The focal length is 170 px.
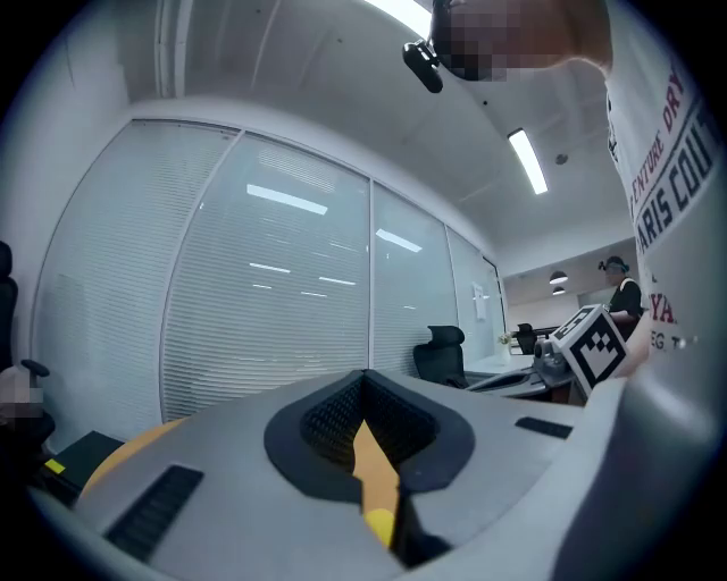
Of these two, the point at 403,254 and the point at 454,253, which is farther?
the point at 454,253

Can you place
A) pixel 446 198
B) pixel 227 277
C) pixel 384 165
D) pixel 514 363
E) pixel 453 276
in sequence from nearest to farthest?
pixel 227 277 < pixel 514 363 < pixel 384 165 < pixel 453 276 < pixel 446 198

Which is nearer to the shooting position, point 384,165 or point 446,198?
point 384,165

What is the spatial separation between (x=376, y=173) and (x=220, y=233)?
4.496 ft

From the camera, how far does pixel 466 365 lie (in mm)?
1484

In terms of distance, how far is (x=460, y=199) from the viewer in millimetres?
2446

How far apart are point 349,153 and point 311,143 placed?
351 millimetres

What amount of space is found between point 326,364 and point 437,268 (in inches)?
52.43

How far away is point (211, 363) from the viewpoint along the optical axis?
564mm

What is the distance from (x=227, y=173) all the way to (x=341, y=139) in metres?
1.089

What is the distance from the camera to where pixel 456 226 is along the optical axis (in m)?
2.093

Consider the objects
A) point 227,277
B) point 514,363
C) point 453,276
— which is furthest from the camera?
point 453,276

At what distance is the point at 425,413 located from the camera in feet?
0.213

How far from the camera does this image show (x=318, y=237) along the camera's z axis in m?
0.979

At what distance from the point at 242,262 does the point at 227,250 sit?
0.326 ft

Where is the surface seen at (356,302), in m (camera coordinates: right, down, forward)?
(-0.041, 0.087, 1.023)

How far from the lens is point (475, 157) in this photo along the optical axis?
6.314 ft

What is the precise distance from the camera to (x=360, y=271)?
1087 millimetres

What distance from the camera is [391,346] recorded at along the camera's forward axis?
3.566ft

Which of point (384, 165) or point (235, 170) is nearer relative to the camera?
point (235, 170)

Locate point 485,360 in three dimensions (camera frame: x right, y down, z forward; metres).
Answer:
(1.403, 0.829, 1.629)

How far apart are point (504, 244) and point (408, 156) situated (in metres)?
2.657

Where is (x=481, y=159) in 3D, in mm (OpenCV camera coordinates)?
(1797, -1963, 1927)
